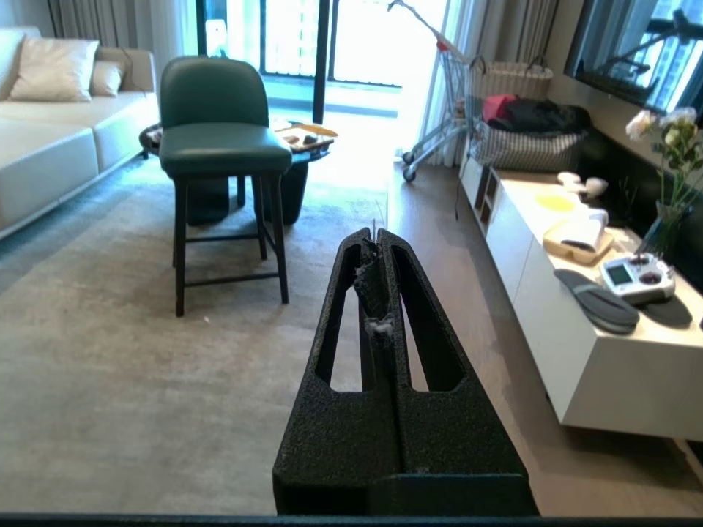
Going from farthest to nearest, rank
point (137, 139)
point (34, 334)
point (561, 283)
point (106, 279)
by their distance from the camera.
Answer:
point (137, 139) > point (106, 279) > point (34, 334) > point (561, 283)

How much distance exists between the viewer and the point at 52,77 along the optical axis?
276.7 cm

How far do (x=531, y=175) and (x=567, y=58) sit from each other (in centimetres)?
84.8

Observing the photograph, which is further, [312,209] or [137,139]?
[137,139]

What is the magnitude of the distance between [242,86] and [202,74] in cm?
14.5

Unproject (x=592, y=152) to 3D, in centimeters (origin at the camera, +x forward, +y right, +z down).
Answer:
(222.8, 110.0, -50.7)

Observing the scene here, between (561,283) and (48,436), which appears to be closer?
(48,436)

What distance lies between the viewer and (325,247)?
2293 millimetres

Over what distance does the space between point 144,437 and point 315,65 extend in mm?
3130

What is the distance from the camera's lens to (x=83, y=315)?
5.443 ft

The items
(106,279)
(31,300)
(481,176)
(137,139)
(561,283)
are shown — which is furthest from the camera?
(137,139)

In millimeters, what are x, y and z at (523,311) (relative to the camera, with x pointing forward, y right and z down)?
(1677, 594, 168)

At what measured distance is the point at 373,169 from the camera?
344.3 centimetres

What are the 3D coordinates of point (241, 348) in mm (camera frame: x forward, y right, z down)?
(1581, -370, 287)

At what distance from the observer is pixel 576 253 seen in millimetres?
1460

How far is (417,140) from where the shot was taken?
12.044ft

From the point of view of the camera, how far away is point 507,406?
57.76 inches

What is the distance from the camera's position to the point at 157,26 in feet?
11.264

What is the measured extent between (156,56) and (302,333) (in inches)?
112.96

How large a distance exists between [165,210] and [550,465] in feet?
6.923

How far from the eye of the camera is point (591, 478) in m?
1.264

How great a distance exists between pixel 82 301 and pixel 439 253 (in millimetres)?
1580

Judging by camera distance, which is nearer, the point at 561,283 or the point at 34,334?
the point at 561,283
